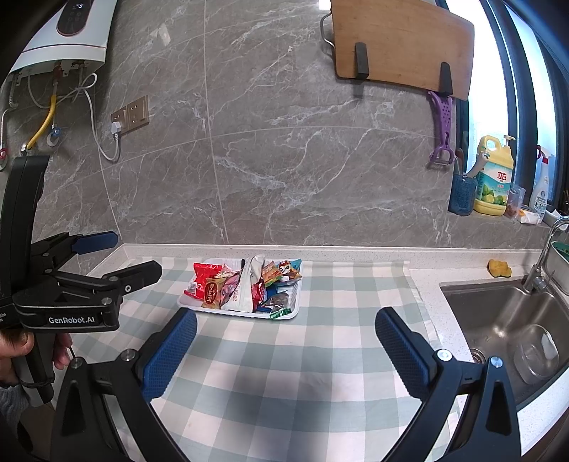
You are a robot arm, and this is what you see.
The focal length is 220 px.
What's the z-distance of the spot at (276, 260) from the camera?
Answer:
22.5 inches
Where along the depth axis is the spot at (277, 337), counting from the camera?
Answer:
15.4 inches
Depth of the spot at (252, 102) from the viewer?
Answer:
16.0 inches
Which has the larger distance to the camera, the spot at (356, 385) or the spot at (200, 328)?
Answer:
The spot at (200, 328)
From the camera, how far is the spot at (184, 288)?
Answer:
20.9 inches
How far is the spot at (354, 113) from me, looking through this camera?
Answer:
15.3 inches
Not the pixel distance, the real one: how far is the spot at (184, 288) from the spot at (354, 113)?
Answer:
23.6 inches
